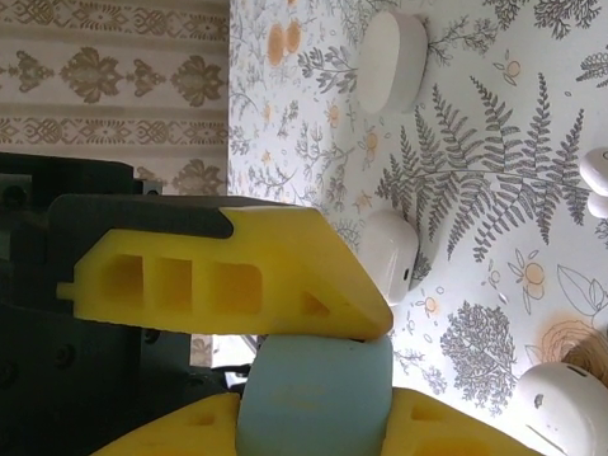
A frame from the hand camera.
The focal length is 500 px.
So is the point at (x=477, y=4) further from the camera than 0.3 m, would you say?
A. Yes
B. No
B
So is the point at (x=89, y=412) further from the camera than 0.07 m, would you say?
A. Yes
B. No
A
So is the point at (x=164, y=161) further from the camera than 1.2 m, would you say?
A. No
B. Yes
A
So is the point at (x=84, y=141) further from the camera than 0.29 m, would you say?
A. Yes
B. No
A
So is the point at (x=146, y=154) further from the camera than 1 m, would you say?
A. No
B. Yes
A
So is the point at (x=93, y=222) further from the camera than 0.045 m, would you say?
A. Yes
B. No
A
